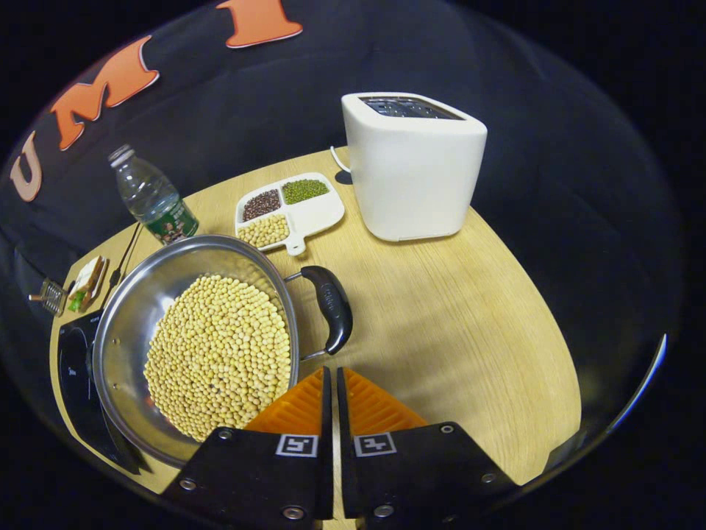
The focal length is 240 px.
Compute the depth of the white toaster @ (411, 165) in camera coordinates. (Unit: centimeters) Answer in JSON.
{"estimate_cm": 19.2}

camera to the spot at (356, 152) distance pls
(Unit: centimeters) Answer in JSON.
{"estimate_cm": 25.0}

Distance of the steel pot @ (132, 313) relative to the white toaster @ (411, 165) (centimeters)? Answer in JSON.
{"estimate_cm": 37.3}

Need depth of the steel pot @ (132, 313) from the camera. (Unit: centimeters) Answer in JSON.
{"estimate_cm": 19.4}

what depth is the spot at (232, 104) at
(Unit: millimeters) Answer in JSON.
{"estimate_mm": 363}

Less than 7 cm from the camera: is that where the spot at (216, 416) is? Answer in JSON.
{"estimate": false}

